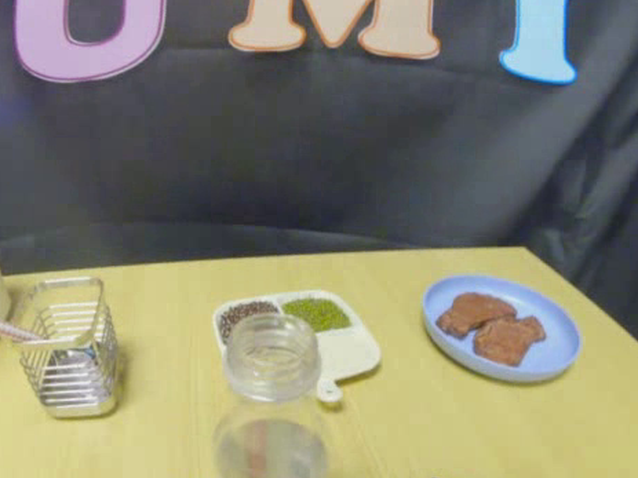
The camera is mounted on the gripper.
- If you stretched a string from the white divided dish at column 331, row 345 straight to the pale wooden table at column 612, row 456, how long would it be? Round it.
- Roughly 31 cm in a straight line.
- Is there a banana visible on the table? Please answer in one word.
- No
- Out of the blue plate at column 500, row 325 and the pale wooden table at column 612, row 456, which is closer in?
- the pale wooden table
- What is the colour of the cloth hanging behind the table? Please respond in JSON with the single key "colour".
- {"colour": "black"}
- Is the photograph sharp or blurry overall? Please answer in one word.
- Blurry
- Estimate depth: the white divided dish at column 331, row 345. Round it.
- Looks like 43 cm.
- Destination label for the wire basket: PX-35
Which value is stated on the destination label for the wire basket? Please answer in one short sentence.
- The destination label for the wire basket states PX-35.
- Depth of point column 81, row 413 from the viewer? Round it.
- The camera is 32 cm from point column 81, row 413.
